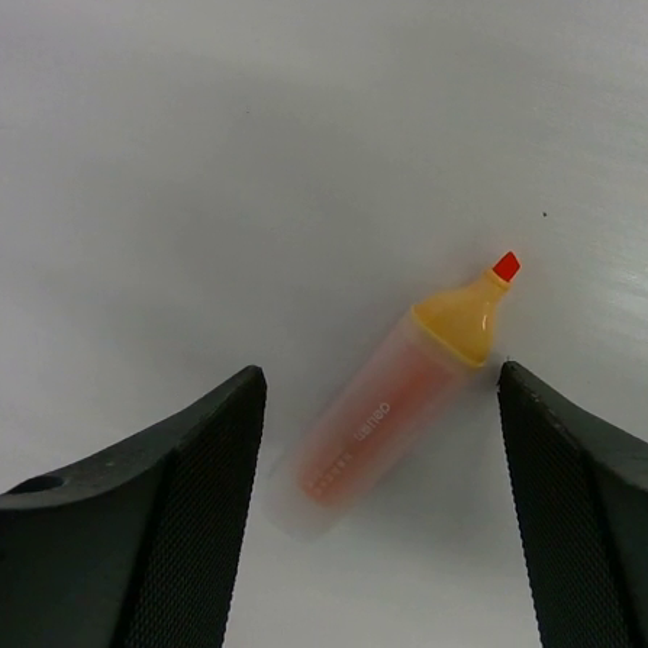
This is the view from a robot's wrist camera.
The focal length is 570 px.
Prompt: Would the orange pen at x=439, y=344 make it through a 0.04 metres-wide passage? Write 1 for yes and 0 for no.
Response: 1

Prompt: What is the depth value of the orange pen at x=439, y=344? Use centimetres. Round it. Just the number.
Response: 14

